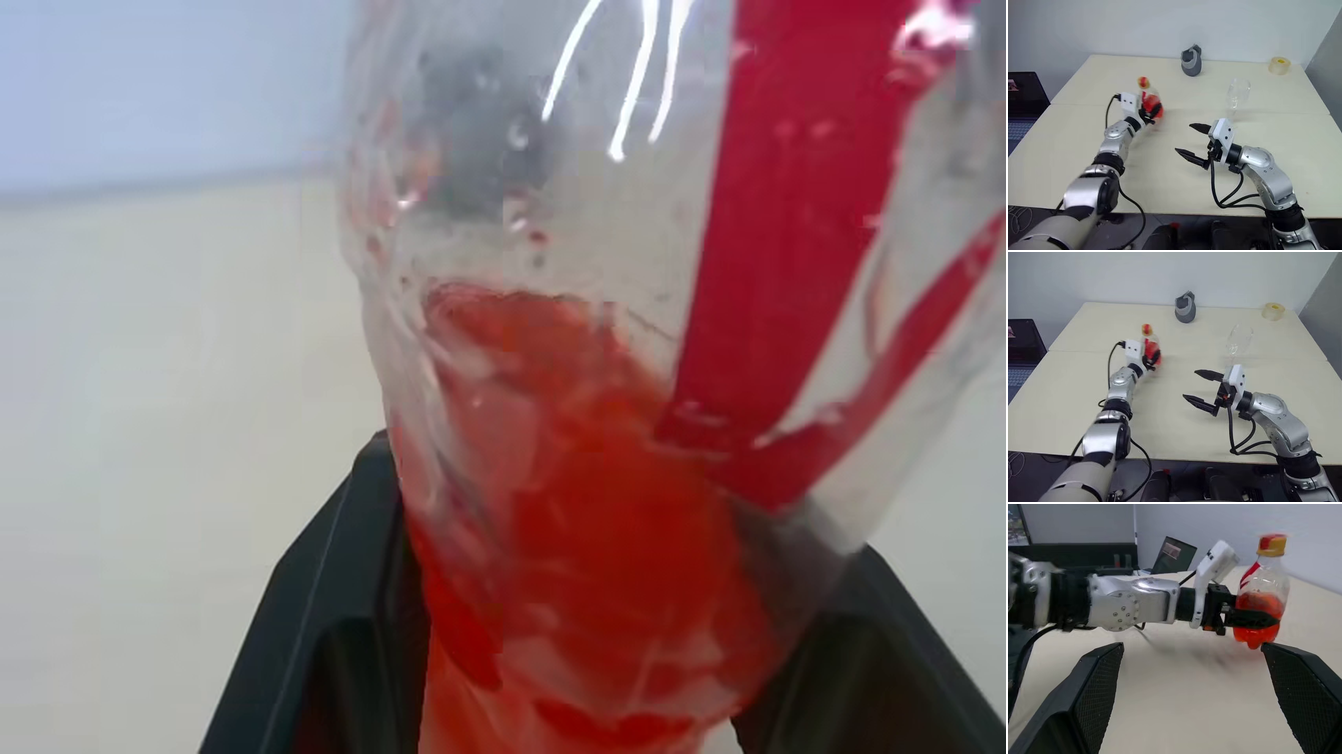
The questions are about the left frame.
- How far back from the lens is the surface at x=884, y=567?
- Looks like 73 millimetres.
- Where along the depth axis is the surface at x=410, y=536, counting from the camera?
- About 69 millimetres from the camera.
- Need depth of the surface at x=353, y=514 from the camera.
- 69 millimetres or so.
